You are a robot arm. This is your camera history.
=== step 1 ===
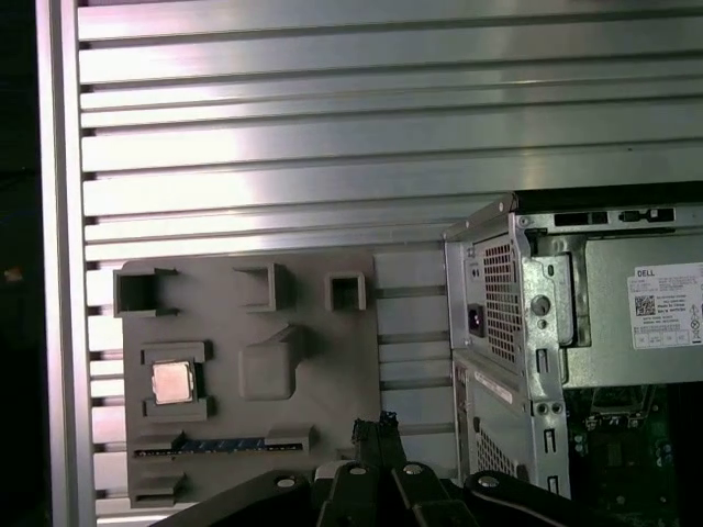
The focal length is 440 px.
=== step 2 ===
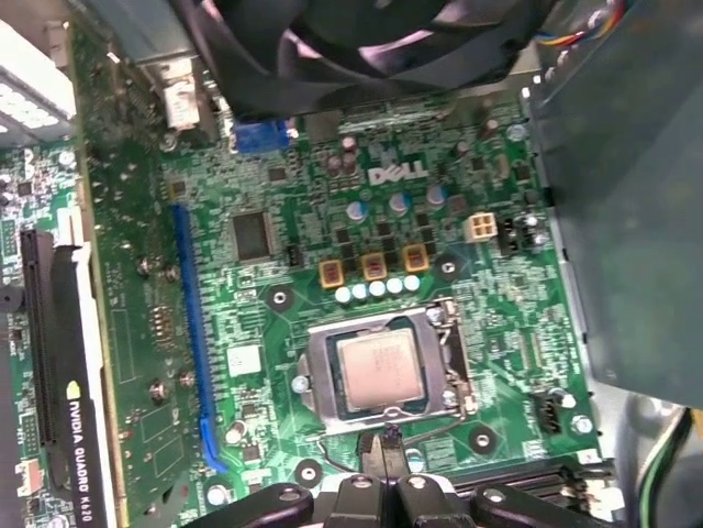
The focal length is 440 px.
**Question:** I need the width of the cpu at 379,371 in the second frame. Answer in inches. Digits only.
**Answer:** 1.3

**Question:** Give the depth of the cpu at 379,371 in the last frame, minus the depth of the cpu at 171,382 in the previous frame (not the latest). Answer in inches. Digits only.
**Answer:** -7.0

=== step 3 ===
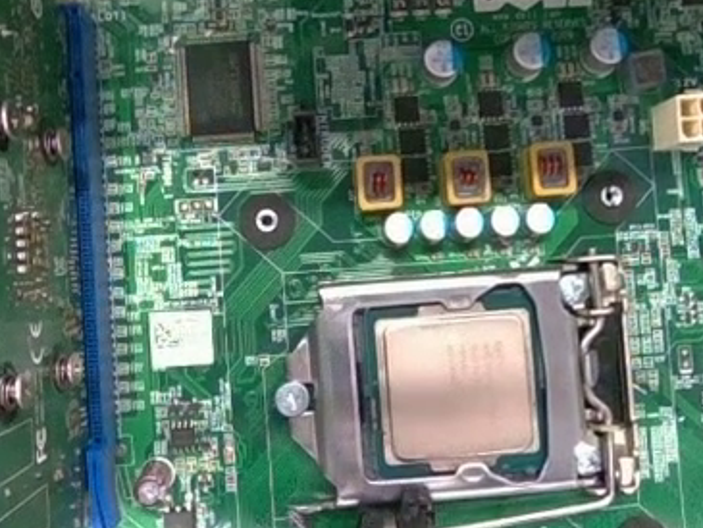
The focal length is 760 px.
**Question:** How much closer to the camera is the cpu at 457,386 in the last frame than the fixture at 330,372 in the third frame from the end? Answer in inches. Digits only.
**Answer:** 8.5

